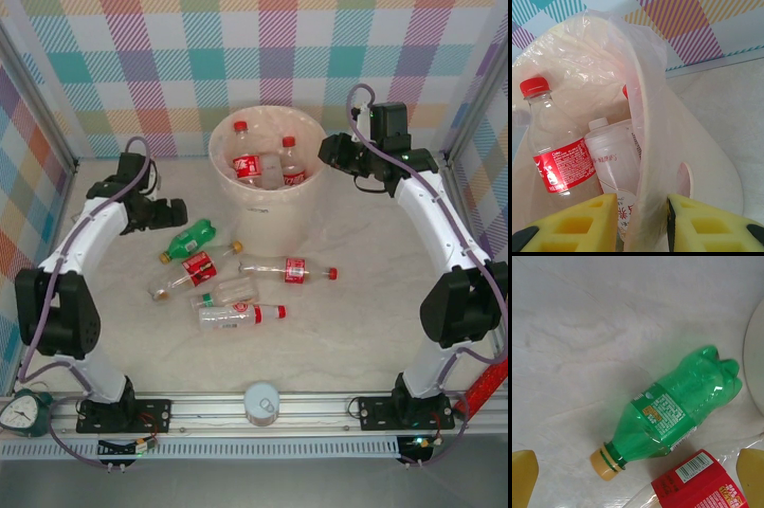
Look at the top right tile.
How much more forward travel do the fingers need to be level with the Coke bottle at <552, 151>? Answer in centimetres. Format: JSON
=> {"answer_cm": 12.2}
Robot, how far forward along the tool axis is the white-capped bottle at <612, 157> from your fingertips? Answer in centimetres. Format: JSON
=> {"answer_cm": 12.0}
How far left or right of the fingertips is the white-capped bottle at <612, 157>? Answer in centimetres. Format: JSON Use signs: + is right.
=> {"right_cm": -3.1}
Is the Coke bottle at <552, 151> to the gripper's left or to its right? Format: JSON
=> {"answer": "left"}
